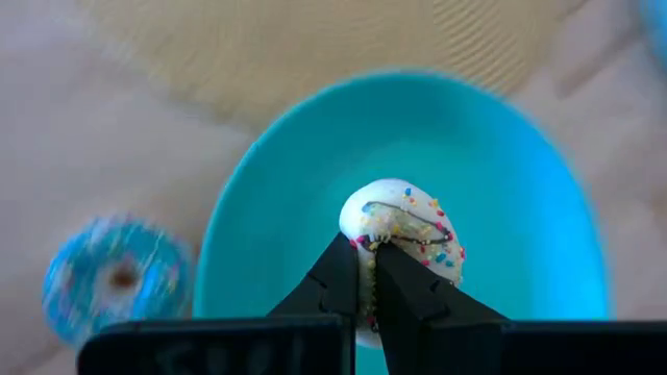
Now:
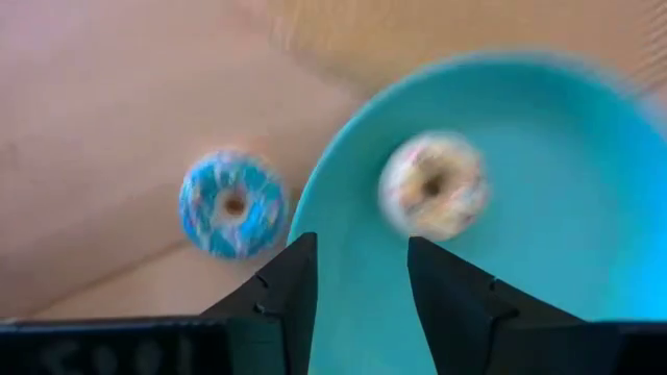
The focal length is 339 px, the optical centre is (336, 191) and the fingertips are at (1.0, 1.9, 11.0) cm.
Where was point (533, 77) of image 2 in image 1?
[412, 90]
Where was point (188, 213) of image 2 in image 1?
[55, 304]
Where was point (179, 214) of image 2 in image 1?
[43, 310]
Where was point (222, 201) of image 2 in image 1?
[106, 277]
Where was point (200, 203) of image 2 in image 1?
[73, 287]
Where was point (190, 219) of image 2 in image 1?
[59, 312]
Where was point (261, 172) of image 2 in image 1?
[149, 232]
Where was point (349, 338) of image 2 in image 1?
out of view
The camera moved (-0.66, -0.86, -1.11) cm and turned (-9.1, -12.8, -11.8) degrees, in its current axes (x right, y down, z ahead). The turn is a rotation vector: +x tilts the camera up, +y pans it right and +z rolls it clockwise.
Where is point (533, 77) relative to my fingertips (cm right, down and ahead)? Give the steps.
Same point in image 1: (412, 90)
Lens distortion: small
With the camera's turn undone = (412, 90) rotated by (9.1, 12.8, 11.8) degrees = (534, 45)
Parallax in y = 45 − 77 = -32 px
Pixels from centre = 45 − 191 = -146 px
Depth = (focal length × move down − pixels from centre × move ahead) / parallax = (339 × (-0.86) − (-146) × (-1.11)) / (-32) = (-291.54 − 162.06) / (-32) = -453.6 / (-32) = 14.2 cm
Right of the camera ≈ 8.4 cm
Down from the camera ≈ -4.8 cm
Offset = (right, down, depth) − fingertips = (8.4, -4.8, 14.2) − (1.0, 1.9, 11.0) = (7.4, -6.7, 3.2) cm
If I closed now, would that point be between the fingertips? no
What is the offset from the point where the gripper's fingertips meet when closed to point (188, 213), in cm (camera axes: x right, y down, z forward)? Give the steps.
Same point in image 1: (55, 304)
Lens distortion: small
With the camera's turn undone = (55, 304) rotated by (9.1, 12.8, 11.8) degrees = (160, 193)
Parallax in x = 160 − 188 = -28 px
Pixels from centre = 160 − 336 = -176 px
Depth = (focal length × move right − pixels from centre × move ahead) / parallax = (339 × (-0.66) − (-176) × (-1.11)) / (-28) = (-223.74 − 195.36) / (-28) = -419.1 / (-28) = 15.0 cm
Right of the camera = (x − centre x) × depth / focal length = (188 − 336) × 15.0 / 339 = -6.5 cm
Down from the camera = (y − centre y) × depth / focal length = (213 − 191) × 15.0 / 339 = 1.0 cm
Offset = (right, down, depth) − fingertips = (-6.5, 1.0, 15.0) − (1.0, 1.9, 11.0) = (-7.5, -0.9, 4.0) cm
If I closed now, would that point be between the fingertips? no
